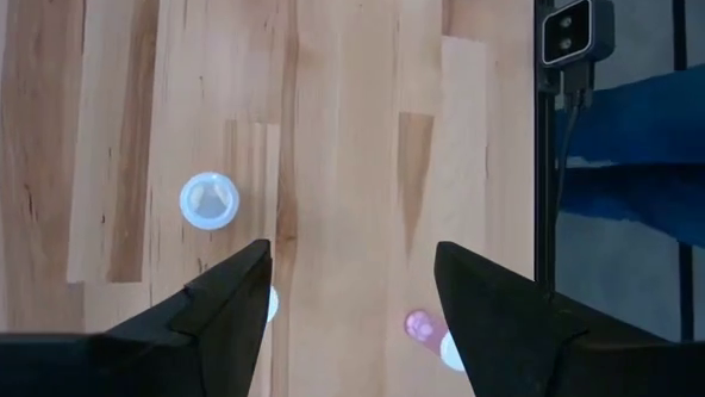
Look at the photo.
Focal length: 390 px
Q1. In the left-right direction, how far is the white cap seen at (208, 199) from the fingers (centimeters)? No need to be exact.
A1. left by 7

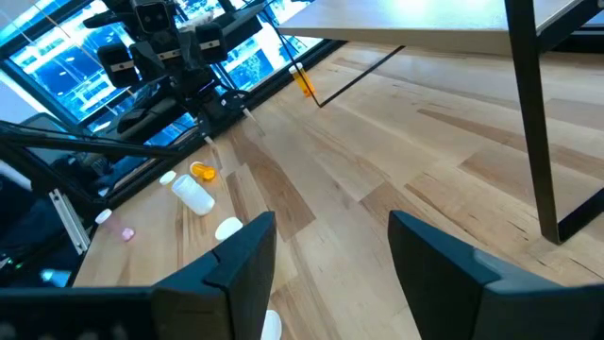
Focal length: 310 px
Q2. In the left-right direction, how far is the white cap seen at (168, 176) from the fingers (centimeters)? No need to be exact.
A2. left by 24

